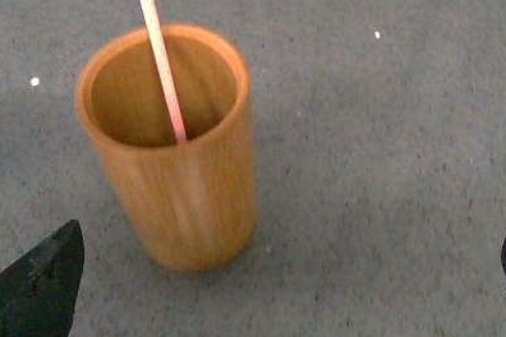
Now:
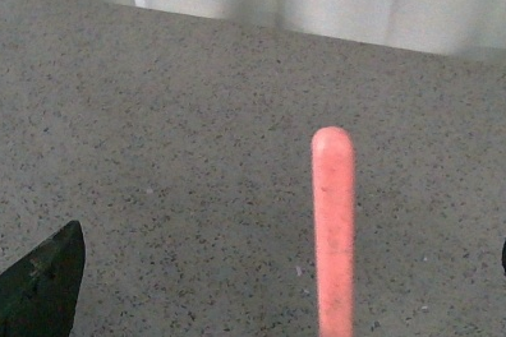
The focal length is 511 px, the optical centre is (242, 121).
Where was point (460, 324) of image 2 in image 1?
[287, 73]
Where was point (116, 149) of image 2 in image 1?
[37, 15]
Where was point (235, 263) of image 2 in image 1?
hidden
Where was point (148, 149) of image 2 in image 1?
[62, 12]
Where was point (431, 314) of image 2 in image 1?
[268, 71]
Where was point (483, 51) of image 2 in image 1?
out of view
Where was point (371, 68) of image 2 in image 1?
out of view
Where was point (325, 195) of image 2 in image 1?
out of view
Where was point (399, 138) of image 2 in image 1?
out of view
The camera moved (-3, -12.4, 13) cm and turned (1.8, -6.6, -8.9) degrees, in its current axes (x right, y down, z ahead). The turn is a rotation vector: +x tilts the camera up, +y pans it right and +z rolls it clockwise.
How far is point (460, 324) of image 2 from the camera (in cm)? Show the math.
Match in image 1: (287, 73)
Lens distortion: small
With the camera's turn undone = (287, 73) rotated by (-1.8, 6.6, 8.9) degrees = (353, 101)
Disparity in y = 101 - 324 = -223 px
Pixels from centre = 101 - 121 = -20 px
Depth = (focal length * move down - pixels from centre * move ahead) / disparity = (511 * (-12.4) - (-20) * 13) / (-223) = (-6336.4 - (-260)) / (-223) = -6076.4 / (-223) = 27.2 cm
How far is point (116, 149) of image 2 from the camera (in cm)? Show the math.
Match in image 1: (37, 15)
Lens distortion: small
With the camera's turn undone = (37, 15) rotated by (-1.8, 6.6, 8.9) degrees = (120, 10)
Disparity in y = 10 - 149 = -139 px
Pixels from centre = 10 - 121 = -111 px
Depth = (focal length * move down - pixels from centre * move ahead) / disparity = (511 * (-12.4) - (-111) * 13) / (-139) = (-6336.4 - (-1443)) / (-139) = -4893.4 / (-139) = 35.2 cm
